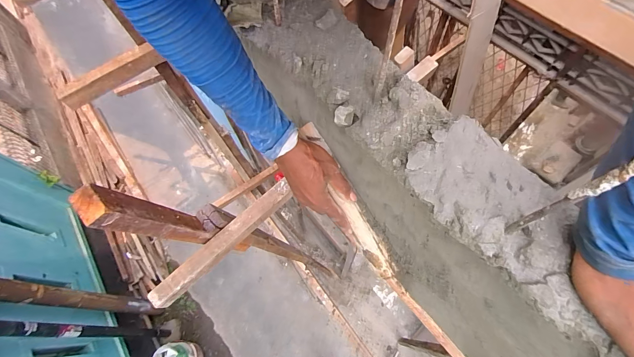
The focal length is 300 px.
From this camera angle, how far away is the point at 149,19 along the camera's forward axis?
29.3 centimetres

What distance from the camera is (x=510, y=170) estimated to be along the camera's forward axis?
0.320m

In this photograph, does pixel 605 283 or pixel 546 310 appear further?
pixel 546 310

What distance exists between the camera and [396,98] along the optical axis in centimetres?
35.2

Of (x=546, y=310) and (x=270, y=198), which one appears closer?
(x=546, y=310)

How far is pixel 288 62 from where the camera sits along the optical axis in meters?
0.402

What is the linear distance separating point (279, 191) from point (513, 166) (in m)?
0.499

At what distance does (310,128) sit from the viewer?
1.497 ft

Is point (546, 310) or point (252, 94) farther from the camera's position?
point (252, 94)

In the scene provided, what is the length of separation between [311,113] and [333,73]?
8.1 cm

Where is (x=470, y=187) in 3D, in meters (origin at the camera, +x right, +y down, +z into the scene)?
(0.158, 0.009, 0.311)

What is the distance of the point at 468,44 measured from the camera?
7.855 ft

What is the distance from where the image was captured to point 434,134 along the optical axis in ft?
1.108

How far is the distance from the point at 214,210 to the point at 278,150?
0.357 m

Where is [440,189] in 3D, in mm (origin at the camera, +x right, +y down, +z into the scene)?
(129, 11, 315)

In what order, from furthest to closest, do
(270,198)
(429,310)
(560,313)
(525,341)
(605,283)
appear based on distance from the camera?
(270,198), (429,310), (525,341), (560,313), (605,283)

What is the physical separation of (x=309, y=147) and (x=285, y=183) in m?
0.319

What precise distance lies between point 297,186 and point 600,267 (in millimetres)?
318

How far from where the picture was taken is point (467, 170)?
12.54 inches

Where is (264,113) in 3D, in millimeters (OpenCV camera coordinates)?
(-64, -80, 372)

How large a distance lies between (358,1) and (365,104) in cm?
29.8

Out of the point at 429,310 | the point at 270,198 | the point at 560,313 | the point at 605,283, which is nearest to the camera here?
the point at 605,283

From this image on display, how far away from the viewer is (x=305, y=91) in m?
0.425
